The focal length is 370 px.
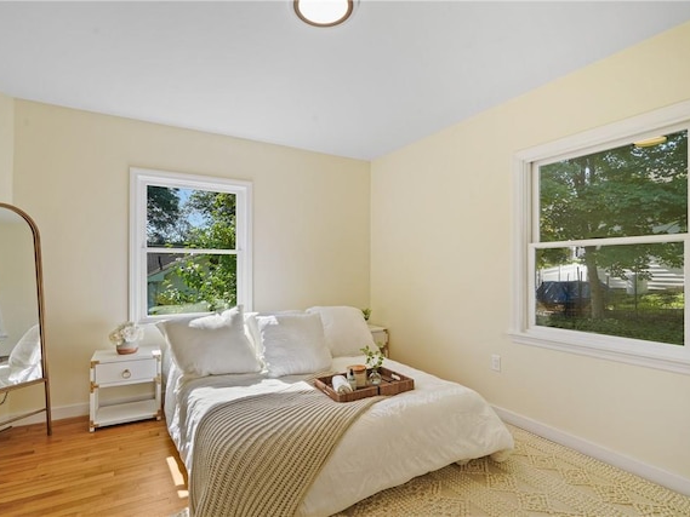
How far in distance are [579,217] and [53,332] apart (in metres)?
4.04

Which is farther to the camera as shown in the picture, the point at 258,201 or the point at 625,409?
the point at 258,201

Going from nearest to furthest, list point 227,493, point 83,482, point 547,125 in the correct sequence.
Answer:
point 227,493
point 83,482
point 547,125

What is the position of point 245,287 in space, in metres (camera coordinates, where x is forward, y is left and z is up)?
(3.63, 1.00, -0.29)

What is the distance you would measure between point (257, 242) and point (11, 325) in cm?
199

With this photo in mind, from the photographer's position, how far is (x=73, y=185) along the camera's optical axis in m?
2.91

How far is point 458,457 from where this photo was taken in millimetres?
2065

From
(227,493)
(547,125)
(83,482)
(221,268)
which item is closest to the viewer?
(227,493)

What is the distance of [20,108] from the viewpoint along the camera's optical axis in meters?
2.73

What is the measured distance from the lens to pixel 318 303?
407 cm

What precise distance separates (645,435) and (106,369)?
3598 mm

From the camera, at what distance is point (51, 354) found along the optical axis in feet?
9.30

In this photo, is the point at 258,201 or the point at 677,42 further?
the point at 258,201

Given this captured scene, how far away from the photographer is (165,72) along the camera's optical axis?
93.6 inches

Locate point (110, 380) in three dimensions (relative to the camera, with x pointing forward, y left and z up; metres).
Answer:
(2.73, 1.79, -0.93)

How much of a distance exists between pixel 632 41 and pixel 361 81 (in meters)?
1.60

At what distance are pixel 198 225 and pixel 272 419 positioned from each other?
2295 mm

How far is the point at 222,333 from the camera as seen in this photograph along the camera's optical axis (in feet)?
8.88

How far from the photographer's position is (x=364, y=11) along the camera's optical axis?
73.1 inches

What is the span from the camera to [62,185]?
2.88 m

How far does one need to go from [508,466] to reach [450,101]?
259 centimetres

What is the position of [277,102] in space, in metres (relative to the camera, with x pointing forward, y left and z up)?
(2.84, 0.53, 1.22)

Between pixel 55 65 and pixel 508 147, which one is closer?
pixel 55 65
